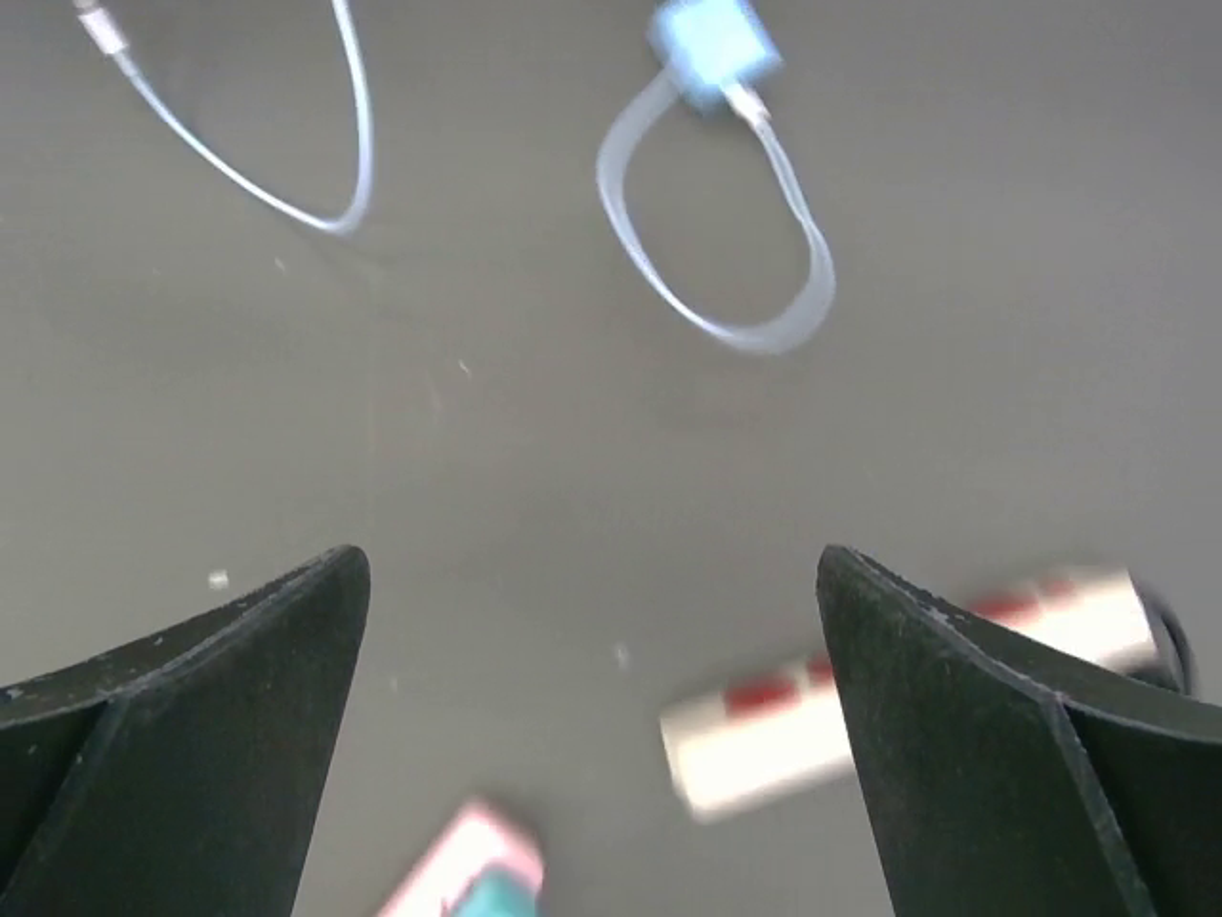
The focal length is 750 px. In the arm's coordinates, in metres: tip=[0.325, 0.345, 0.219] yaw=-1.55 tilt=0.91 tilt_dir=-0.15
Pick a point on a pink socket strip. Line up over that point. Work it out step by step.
Pink socket strip: at (478, 841)
Spot straight below the gripper: (497, 516)
Gap right in the picture ≈ -0.009 m
Gap up in the picture ≈ -0.140 m
Picture right, in the arm's axes = (cos(yaw), sin(yaw)) = (cos(-1.55), sin(-1.55)) = (0.021, -1.000)
Picture up, in the arm's axes = (-sin(yaw), cos(yaw)) = (1.000, 0.021)
Move = gap right × picture right + gap up × picture up = -0.009 × (0.021, -1.000) + (-0.140) × (1.000, 0.021) = (-0.140, 0.006) m
Goal = tip + move = (0.325, 0.345) + (-0.140, 0.006) = (0.185, 0.351) m
Distance to move = √((-0.140)² + 0.006²) = 0.140 m
Lined up before the move (within 0.02 m)? 0.140 ≥ 0.02, so no
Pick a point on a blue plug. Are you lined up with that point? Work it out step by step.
Blue plug: at (715, 46)
Spot straight below the gripper: (497, 516)
Gap right in the picture ≈ 0.095 m
Gap up in the picture ≈ 0.220 m
Picture right, in the arm's axes = (cos(yaw), sin(yaw)) = (cos(-1.55), sin(-1.55)) = (0.021, -1.000)
Picture up, in the arm's axes = (-sin(yaw), cos(yaw)) = (1.000, 0.021)
Move = gap right × picture right + gap up × picture up = 0.095 × (0.021, -1.000) + 0.220 × (1.000, 0.021) = (0.222, -0.090) m
Goal = tip + move = (0.325, 0.345) + (0.222, -0.090) = (0.547, 0.255) m
Distance to move = √(0.222² + (-0.090)²) = 0.240 m
Lined up (within 0.02 m)? 0.240 ≥ 0.02, so no
